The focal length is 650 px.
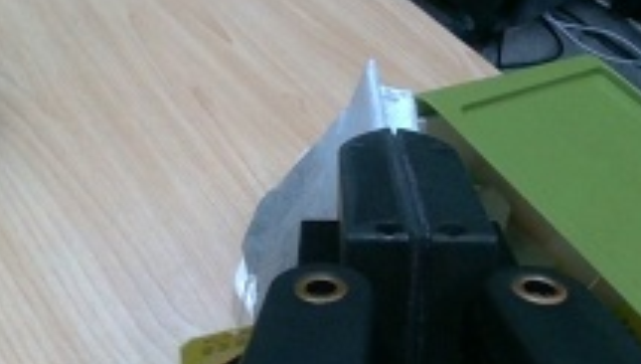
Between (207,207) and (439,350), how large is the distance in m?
0.289

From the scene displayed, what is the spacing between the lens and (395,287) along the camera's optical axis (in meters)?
0.082

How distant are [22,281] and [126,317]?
0.051 metres

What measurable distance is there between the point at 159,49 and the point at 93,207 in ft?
0.496

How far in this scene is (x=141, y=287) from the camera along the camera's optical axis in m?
0.315

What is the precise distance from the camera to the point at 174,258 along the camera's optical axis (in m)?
0.332

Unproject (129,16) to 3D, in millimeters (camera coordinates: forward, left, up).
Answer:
(468, 139, 121)

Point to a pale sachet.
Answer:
(317, 171)

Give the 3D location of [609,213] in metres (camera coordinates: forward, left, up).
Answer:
(0.242, -0.109, -0.012)

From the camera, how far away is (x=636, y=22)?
212.6 centimetres

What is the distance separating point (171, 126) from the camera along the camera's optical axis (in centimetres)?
39.8

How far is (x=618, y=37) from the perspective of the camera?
6.797ft

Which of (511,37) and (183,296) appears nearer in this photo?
(183,296)

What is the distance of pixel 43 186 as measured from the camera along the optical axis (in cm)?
34.3

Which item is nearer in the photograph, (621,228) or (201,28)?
(621,228)

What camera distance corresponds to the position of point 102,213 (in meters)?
0.340

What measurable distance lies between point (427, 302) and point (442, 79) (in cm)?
45.4

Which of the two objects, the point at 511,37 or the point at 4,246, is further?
the point at 511,37
